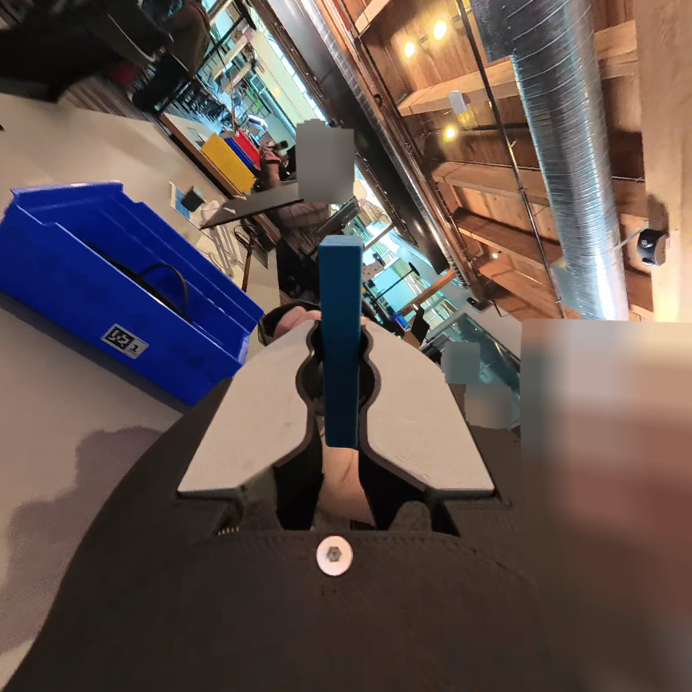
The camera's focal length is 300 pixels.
For the point at x=686, y=20 versus the point at x=533, y=173, closer to the camera is the point at x=686, y=20.
Of the point at x=216, y=414 and the point at x=232, y=319, nearest the camera position is the point at x=216, y=414.
The point at x=233, y=32 lies at roughly 4.59 meters from the camera.
